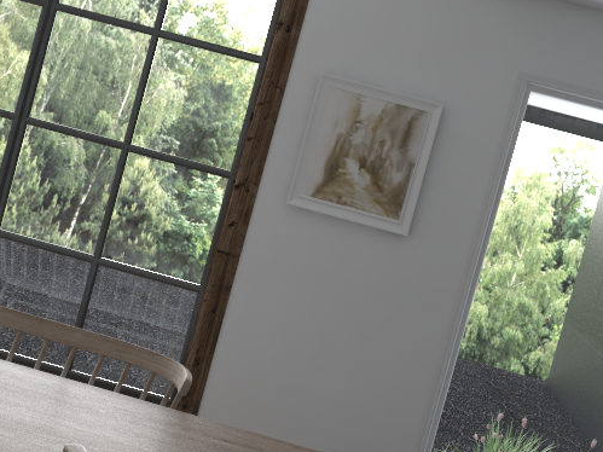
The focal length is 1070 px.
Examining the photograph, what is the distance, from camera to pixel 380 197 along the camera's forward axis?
3.70 metres

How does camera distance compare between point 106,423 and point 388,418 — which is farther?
point 388,418

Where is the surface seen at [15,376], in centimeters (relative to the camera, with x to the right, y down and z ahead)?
(-68, 36, 256)

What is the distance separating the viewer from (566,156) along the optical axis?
168 inches

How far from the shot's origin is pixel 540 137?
168 inches

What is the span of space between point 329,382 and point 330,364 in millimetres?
63

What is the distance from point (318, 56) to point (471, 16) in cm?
54

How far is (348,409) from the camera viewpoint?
3775 mm

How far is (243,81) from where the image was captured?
3859 mm

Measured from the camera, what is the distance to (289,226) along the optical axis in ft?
12.3

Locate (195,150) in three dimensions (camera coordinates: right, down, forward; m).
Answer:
(-0.39, -0.28, 3.89)

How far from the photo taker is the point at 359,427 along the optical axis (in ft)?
12.4

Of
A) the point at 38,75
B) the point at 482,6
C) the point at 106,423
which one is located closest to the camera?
the point at 106,423

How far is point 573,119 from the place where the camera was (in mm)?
4236

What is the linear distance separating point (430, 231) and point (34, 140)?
4.88ft

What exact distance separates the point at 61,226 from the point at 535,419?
203 cm

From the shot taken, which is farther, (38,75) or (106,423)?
(38,75)

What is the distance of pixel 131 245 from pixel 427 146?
114 centimetres

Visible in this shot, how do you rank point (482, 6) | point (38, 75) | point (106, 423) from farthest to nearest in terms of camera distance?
1. point (38, 75)
2. point (482, 6)
3. point (106, 423)

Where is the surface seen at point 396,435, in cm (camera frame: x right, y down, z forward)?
(33, 73, 377)

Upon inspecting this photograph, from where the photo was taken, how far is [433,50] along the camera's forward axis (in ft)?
12.0

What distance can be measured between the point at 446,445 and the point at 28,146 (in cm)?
203

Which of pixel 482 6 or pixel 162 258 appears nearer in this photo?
pixel 482 6
